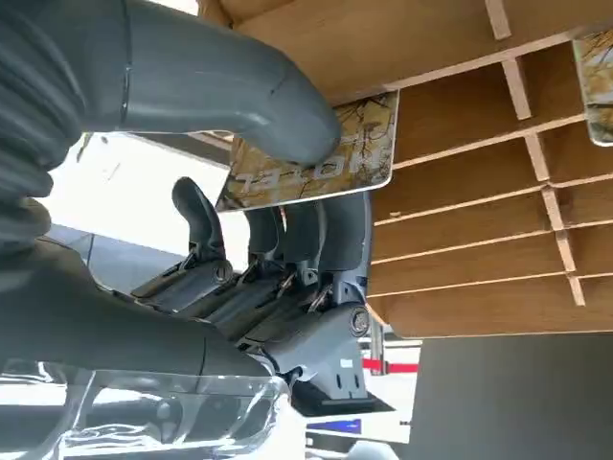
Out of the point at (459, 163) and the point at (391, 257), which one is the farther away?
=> point at (391, 257)
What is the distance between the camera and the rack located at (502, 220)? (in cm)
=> 16.4
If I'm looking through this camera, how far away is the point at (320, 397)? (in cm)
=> 144.4
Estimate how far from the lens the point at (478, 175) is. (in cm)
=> 15.5
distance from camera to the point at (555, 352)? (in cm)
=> 25.6
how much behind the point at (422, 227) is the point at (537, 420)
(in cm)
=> 5.5
